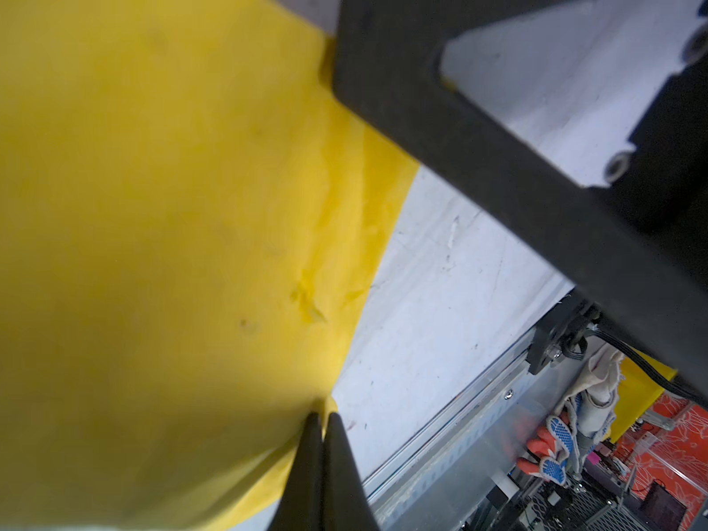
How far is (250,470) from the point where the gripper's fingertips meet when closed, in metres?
0.028

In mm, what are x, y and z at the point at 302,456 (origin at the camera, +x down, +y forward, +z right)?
(45, 74, -13)

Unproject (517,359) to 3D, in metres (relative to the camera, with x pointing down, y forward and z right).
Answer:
(0.072, 0.258, 0.132)

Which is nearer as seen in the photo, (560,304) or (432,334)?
(432,334)

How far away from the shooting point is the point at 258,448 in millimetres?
92

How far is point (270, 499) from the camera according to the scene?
11.2 centimetres

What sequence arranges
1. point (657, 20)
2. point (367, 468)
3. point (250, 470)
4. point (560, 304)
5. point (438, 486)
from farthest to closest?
point (438, 486) → point (560, 304) → point (367, 468) → point (657, 20) → point (250, 470)

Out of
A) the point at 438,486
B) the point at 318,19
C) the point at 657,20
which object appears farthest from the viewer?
the point at 438,486

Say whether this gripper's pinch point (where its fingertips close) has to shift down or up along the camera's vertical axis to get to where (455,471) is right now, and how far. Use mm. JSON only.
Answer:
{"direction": "down", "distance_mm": 144}

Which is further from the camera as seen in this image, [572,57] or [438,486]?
[438,486]

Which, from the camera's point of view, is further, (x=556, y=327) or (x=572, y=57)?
(x=556, y=327)

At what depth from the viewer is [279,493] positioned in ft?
0.366

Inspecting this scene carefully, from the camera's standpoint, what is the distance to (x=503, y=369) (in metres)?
0.245

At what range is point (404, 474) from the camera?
0.219m

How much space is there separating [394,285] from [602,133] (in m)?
0.126

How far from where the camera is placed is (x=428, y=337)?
0.137 m

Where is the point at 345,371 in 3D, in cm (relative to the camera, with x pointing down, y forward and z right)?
(3.6, 11.1, -0.4)

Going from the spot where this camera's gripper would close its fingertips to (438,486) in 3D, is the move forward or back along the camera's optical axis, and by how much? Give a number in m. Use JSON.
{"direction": "forward", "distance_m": 0.204}

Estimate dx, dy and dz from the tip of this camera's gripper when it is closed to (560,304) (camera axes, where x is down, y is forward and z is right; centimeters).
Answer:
(-2.2, 15.0, 16.7)

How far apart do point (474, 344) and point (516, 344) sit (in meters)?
0.079

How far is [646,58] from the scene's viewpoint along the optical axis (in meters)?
0.139

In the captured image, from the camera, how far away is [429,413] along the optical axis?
0.187m

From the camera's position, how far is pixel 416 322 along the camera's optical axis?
12.4 cm

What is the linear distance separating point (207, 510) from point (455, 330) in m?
0.122

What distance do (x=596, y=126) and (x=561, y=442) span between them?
1.833 feet

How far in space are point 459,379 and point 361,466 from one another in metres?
0.075
